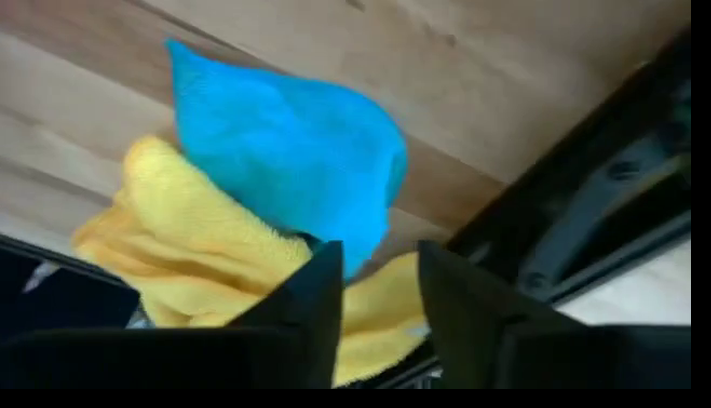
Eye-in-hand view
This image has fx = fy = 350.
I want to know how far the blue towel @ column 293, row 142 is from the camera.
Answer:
0.163 metres.
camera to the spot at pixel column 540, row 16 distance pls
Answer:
0.127 metres.
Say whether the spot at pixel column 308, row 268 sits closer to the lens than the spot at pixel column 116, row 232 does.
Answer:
Yes.
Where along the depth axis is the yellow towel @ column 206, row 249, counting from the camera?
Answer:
0.174 metres.
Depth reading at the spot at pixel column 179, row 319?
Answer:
0.185 metres.
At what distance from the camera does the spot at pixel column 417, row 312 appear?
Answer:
0.174 metres.
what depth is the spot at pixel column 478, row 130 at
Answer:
0.158 metres.
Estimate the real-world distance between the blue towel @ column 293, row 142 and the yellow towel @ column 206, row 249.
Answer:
0.069 metres.
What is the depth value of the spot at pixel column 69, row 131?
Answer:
0.189 metres.
